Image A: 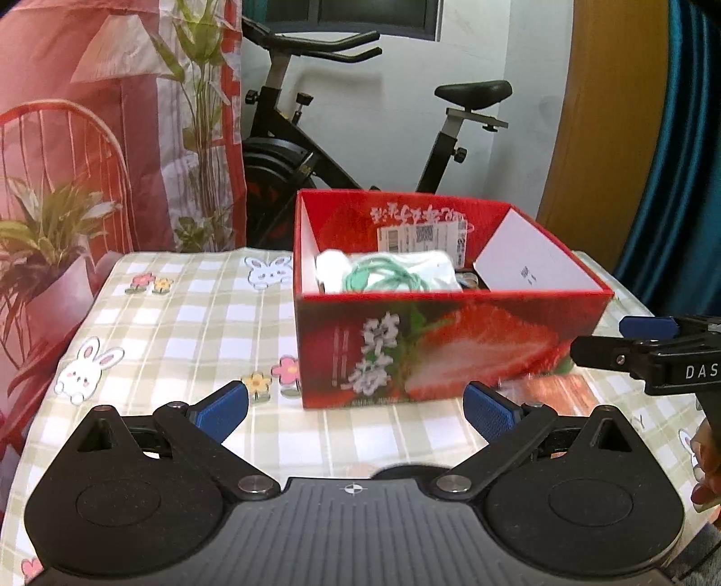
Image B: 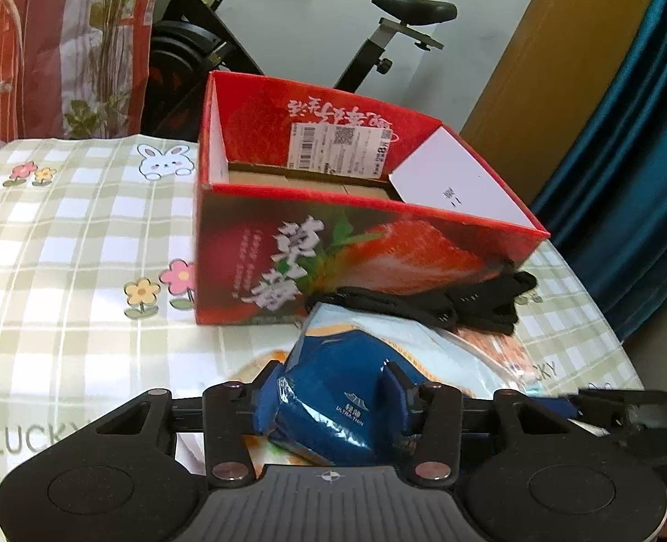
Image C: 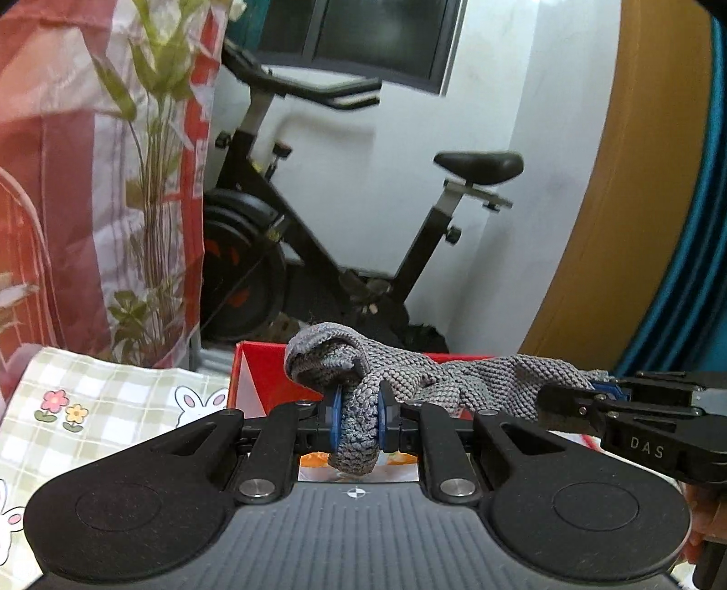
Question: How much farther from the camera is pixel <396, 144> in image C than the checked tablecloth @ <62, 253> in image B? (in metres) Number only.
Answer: 0.835

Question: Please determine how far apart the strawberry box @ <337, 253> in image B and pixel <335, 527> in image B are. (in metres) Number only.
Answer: 0.190

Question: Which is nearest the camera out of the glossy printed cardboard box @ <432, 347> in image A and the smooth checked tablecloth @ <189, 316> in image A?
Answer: glossy printed cardboard box

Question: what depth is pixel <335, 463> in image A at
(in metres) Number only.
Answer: 0.256

